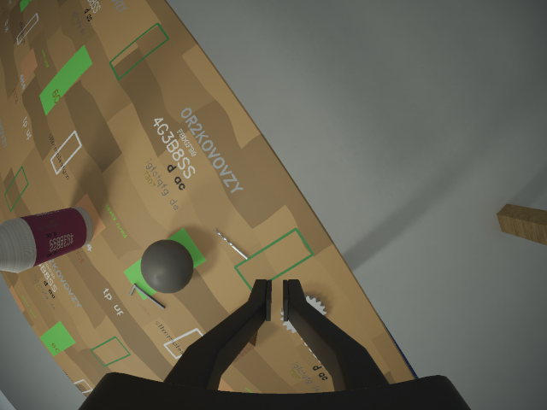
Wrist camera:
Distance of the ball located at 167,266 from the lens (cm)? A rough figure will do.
24

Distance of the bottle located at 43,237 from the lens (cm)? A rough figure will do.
21

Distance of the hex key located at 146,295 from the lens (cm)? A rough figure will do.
30

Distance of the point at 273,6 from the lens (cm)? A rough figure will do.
104

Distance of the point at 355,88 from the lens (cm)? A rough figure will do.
108

